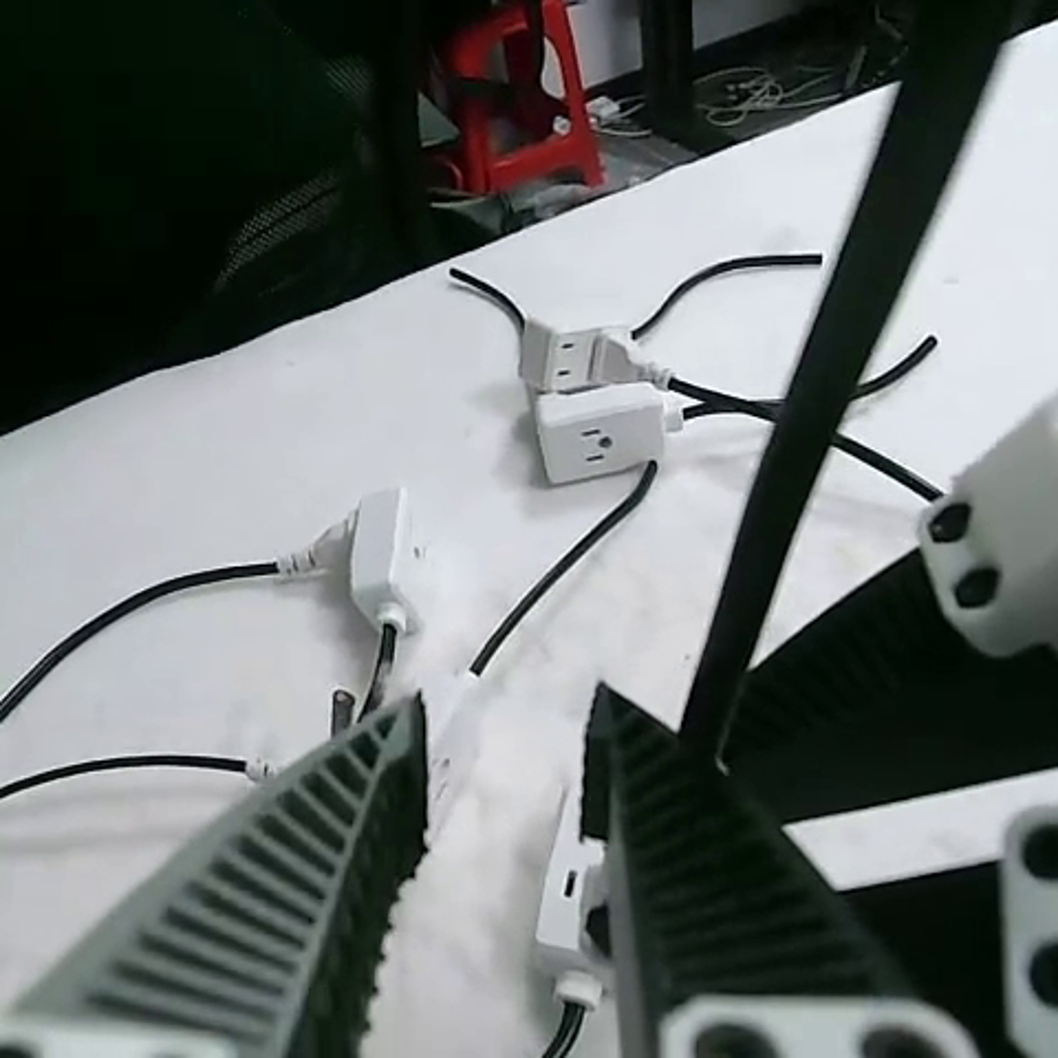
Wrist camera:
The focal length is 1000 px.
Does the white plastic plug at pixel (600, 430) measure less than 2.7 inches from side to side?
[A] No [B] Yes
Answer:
B
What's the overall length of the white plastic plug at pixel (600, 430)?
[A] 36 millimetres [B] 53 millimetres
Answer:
B
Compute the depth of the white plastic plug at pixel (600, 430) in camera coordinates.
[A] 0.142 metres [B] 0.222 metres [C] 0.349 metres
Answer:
C
